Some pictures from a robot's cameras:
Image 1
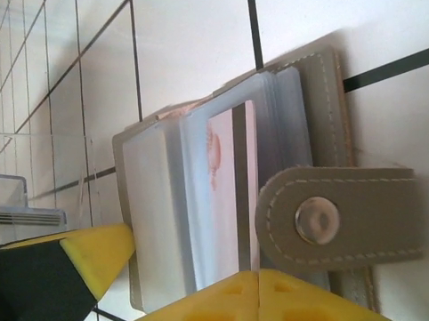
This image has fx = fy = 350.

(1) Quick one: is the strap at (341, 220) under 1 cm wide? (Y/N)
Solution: N
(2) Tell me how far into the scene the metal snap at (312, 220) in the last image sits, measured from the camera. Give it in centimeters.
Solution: 8.1 cm
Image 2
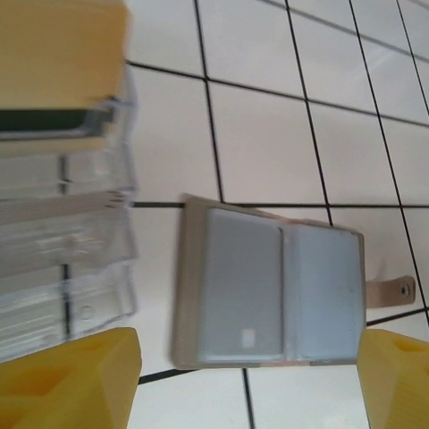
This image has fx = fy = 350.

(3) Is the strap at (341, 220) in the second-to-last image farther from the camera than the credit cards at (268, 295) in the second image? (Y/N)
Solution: N
